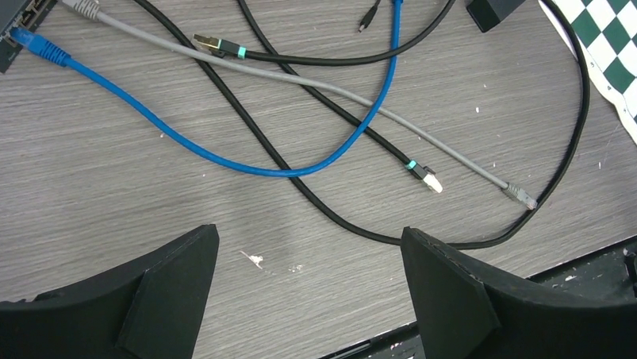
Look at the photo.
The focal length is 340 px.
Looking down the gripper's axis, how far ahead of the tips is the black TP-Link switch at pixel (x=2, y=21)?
15.2 centimetres.
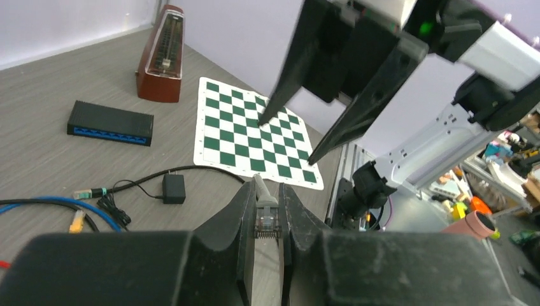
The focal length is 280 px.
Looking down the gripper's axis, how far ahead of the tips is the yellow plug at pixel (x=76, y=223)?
9.4 centimetres.
